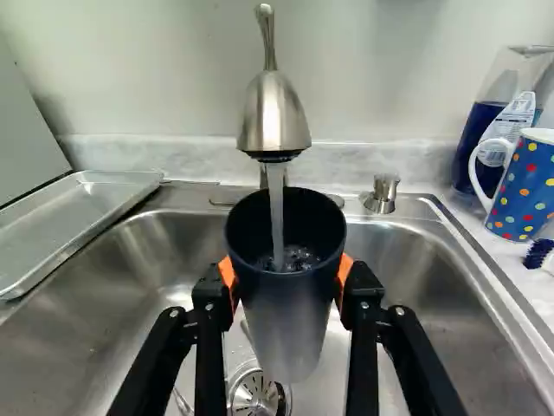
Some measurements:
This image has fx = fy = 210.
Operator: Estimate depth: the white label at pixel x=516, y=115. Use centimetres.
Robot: Maybe 27.9 cm.
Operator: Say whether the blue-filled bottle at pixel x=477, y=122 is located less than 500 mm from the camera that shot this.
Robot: yes
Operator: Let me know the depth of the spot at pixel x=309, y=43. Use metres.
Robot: Approximately 0.347 m.
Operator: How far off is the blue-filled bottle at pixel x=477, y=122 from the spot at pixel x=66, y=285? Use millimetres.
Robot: About 648 mm.
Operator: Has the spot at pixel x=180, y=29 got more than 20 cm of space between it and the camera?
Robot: yes
